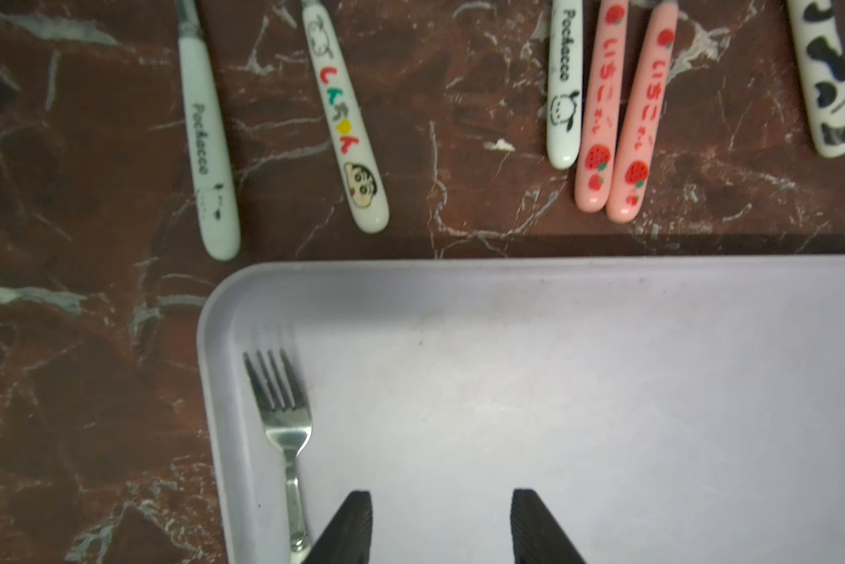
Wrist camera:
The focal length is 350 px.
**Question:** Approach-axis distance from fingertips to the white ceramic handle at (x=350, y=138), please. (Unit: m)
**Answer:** 0.093

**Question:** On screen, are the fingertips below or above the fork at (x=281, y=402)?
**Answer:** below

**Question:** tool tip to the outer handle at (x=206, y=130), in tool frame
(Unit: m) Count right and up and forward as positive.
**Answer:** (-0.092, 0.085, 0.089)

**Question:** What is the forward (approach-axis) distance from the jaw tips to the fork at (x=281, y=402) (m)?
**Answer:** 0.065

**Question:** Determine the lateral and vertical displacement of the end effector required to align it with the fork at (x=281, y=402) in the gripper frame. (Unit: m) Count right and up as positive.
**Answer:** (-0.075, -0.023)

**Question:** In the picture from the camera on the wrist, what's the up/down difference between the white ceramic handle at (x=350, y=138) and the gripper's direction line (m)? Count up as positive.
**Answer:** 0.082

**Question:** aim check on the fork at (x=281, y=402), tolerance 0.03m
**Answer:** no

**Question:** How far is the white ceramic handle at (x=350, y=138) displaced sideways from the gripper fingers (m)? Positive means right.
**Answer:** -0.037

